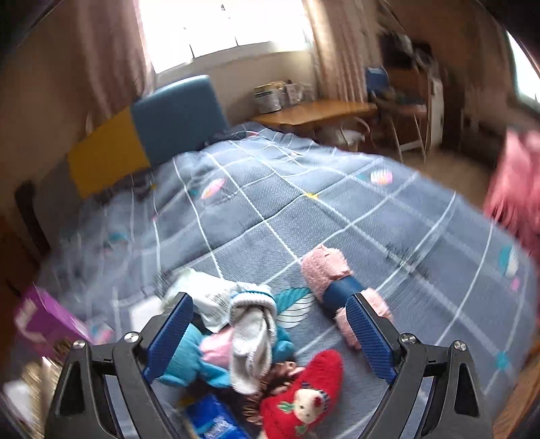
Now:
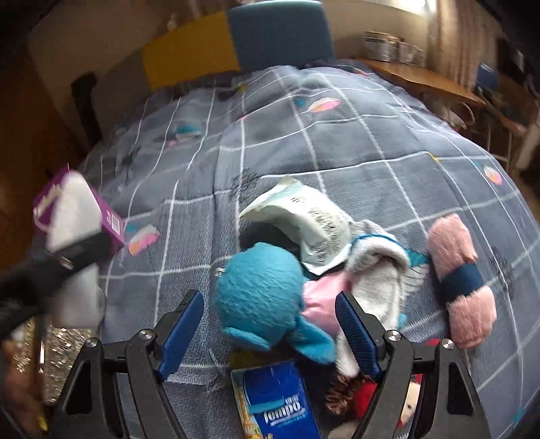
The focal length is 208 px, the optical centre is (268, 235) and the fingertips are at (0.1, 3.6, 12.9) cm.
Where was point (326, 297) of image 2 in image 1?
[219, 345]
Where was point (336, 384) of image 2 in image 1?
[247, 403]
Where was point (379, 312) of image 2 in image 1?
[251, 346]
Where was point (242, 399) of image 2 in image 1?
[190, 427]
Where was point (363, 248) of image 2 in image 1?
[230, 306]
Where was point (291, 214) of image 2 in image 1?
[190, 296]
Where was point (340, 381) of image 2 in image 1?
[249, 399]
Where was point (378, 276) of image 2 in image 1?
[246, 321]
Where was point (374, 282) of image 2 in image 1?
[244, 325]
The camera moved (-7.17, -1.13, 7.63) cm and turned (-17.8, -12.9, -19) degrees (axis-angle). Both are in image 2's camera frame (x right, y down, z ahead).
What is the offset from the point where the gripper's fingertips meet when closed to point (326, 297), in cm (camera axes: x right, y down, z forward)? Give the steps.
In image 1: (219, 345)
Lens distortion: too large to triangulate
Depth: about 14.2 cm
Right of the camera: about 4.2 cm
Down from the camera: about 4.5 cm
From the fingertips = (right, down, depth) - fingertips = (4.2, 4.5, 14.2) - (0.1, 3.6, 12.9) = (4.1, 0.9, 1.3) cm
Between the fingers? maybe
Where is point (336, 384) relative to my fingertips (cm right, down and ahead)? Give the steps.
In image 1: (247, 403)
Lens distortion: too large to triangulate
Depth: about 11.6 cm
Right of the camera: about 4.9 cm
Down from the camera: about 10.8 cm
From the fingertips = (right, down, depth) - fingertips = (4.9, 10.8, 11.6) - (0.1, 3.6, 12.9) = (4.8, 7.2, -1.3) cm
Between the fingers? no
